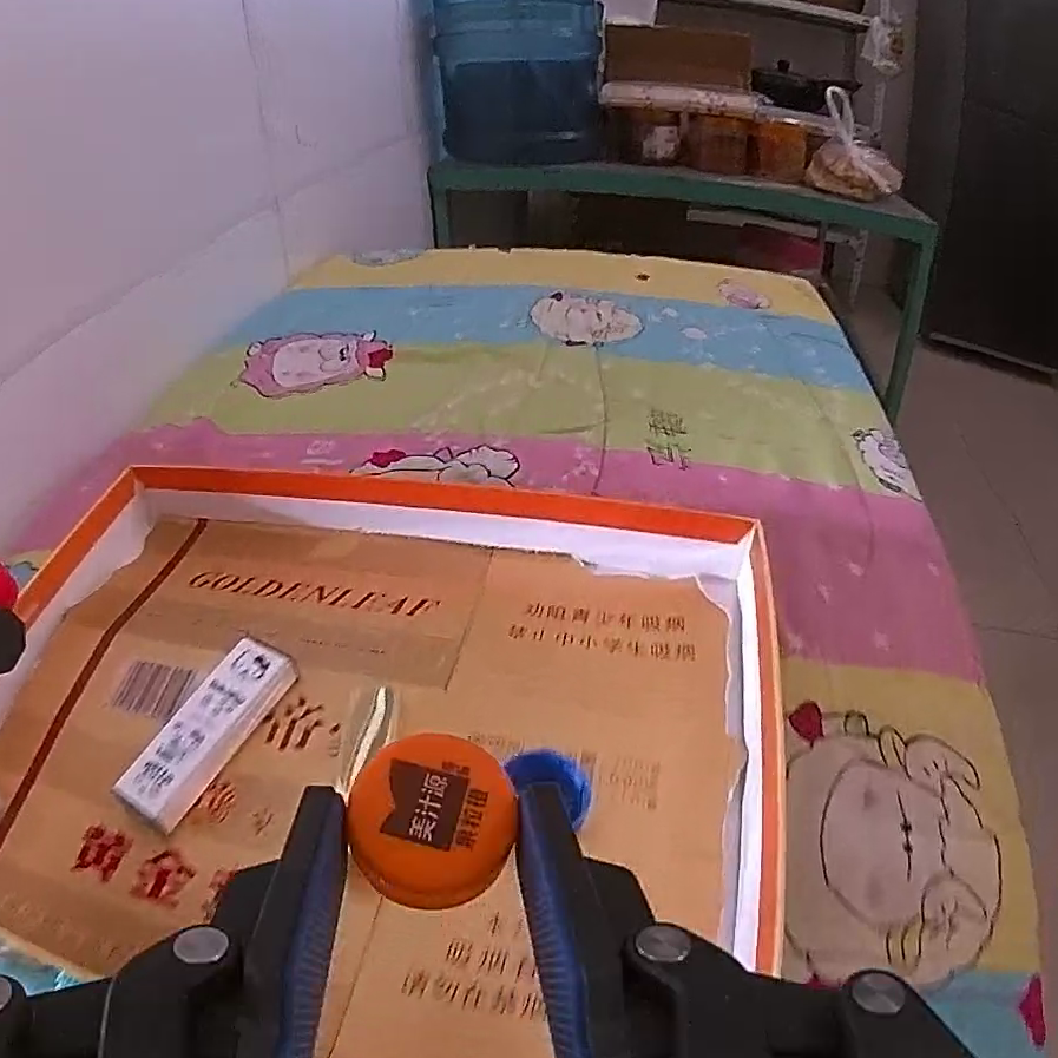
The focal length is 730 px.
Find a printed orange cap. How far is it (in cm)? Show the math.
Position in the image: (432, 819)
Opposite edges: (431, 733), (431, 908)
Span in pixels = 908 - 733 = 175 px
Actual span ≈ 3.0 cm
Depth = focal length × actual span / span in pixels = 730 × 3.0 / 175 = 12.5 cm
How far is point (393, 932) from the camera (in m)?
0.202
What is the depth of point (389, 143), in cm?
83.5
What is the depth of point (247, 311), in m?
0.597
